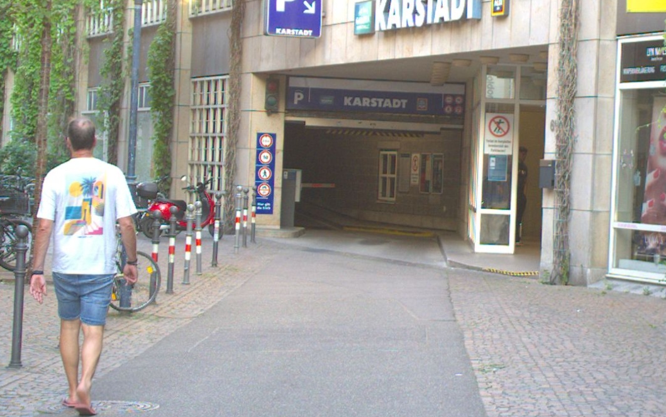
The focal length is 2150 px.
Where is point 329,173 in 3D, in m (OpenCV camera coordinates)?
(-0.10, -0.89, 54.74)

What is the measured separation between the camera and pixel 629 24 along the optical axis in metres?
28.3

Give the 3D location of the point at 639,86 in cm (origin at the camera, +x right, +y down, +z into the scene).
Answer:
(402, -158, 2811)

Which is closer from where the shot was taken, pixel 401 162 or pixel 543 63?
pixel 543 63

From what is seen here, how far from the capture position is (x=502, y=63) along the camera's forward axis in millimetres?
35066

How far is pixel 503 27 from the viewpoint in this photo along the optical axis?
31.8 metres

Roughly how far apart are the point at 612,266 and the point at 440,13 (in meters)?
6.96

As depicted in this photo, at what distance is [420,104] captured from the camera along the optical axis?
43.0 m

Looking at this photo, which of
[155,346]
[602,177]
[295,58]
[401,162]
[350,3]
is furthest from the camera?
[401,162]

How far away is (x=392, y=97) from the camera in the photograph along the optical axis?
43025 mm

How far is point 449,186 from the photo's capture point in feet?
154

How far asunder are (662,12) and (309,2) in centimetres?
1617

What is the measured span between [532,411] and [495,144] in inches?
932

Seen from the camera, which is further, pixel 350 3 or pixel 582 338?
pixel 350 3

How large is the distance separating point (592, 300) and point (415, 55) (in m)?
11.0

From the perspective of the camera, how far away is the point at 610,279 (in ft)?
92.9

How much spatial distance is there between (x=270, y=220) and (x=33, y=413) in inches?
976

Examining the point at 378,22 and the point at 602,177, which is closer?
the point at 602,177

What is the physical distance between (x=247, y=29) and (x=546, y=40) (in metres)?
16.1

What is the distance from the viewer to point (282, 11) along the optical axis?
42409mm

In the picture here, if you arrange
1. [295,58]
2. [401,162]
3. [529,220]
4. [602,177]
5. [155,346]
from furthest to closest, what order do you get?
1. [401,162]
2. [295,58]
3. [529,220]
4. [602,177]
5. [155,346]

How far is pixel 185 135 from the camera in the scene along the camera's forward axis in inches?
1901

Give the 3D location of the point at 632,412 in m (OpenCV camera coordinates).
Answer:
(1.88, 1.27, 13.46)
